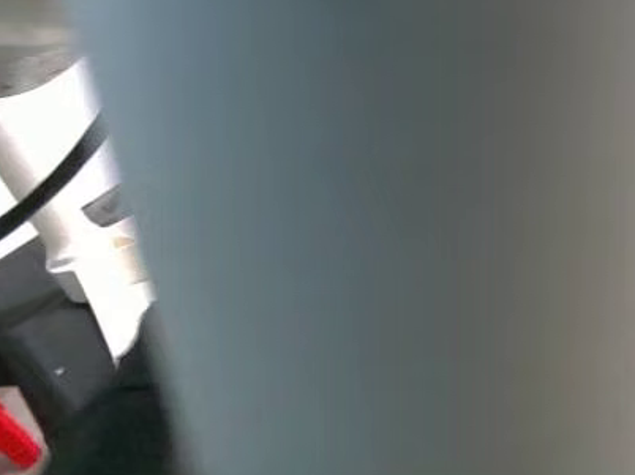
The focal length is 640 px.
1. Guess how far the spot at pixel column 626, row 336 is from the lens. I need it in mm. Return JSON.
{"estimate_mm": 53}
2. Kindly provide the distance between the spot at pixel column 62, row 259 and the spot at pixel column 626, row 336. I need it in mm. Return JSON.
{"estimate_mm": 518}
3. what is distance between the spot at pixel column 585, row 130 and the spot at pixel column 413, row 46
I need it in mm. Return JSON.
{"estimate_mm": 14}
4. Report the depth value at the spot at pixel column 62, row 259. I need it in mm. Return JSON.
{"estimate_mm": 515}
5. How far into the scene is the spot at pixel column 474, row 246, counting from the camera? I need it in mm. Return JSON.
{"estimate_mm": 47}
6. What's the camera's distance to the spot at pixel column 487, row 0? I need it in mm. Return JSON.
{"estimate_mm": 44}
